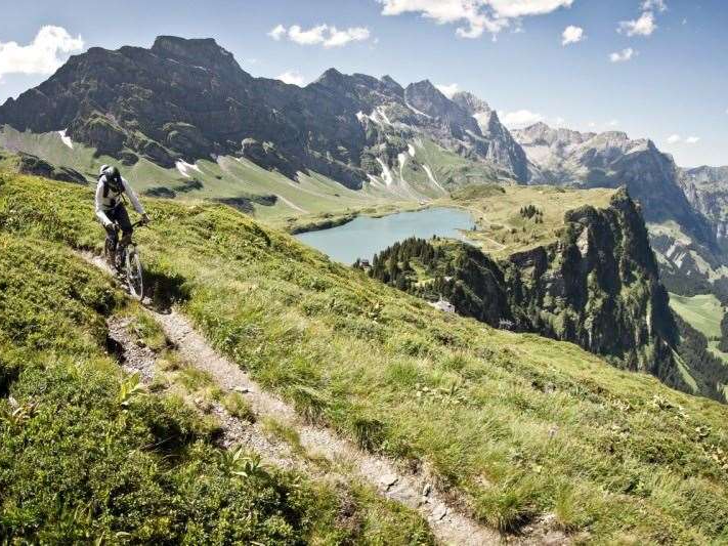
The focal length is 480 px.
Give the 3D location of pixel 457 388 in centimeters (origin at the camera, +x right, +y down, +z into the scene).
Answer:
(247, 307, 1261)

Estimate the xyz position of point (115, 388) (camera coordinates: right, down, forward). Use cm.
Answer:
(-453, 211, 872)

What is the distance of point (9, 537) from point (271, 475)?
3.55 metres

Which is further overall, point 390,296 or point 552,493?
point 390,296

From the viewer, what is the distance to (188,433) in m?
8.77

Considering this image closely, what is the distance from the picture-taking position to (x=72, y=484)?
6624 millimetres

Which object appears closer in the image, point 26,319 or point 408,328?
point 26,319

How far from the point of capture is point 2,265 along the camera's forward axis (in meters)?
12.3

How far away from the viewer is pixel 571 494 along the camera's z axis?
8.80 meters

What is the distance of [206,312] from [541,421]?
9.90m

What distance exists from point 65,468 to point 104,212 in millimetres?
12044

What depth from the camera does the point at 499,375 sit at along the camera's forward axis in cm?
1685

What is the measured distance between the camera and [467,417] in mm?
10560

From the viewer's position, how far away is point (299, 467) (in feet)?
28.9

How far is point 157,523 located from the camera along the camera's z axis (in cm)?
656

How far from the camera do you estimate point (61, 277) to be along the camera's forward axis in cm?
1347

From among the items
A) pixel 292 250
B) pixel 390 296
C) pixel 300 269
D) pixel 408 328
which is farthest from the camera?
pixel 390 296

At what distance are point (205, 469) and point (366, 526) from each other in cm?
281

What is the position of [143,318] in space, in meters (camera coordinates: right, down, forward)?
(-6.26, 1.29, 13.62)

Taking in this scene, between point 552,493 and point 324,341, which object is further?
point 324,341

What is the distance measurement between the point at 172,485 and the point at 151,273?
1158cm

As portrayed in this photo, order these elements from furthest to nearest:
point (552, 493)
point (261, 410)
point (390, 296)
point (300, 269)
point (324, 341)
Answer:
point (390, 296) → point (300, 269) → point (324, 341) → point (261, 410) → point (552, 493)

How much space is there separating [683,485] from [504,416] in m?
3.94
